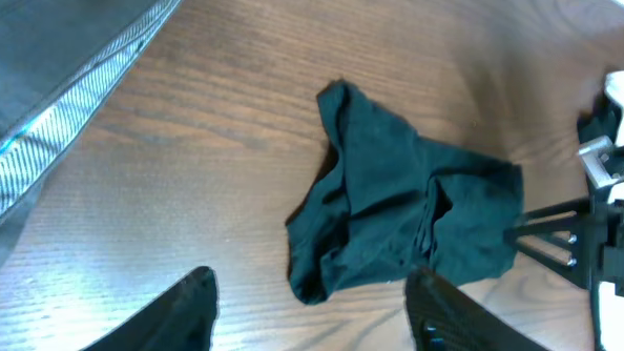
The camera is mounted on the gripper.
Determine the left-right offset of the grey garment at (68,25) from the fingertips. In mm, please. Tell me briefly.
Close to 131 millimeters left.

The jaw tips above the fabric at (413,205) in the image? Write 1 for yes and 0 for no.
0.

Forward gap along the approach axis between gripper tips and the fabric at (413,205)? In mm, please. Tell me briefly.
235 millimeters or so.

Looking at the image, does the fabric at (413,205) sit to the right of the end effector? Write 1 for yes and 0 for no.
1

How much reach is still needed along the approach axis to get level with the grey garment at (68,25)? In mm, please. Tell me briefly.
125 millimeters along the approach axis.

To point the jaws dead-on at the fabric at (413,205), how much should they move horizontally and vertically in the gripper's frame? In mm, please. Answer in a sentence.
You'd move 107 millimeters right and 129 millimeters down.

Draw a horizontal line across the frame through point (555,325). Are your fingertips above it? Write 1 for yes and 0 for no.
1.

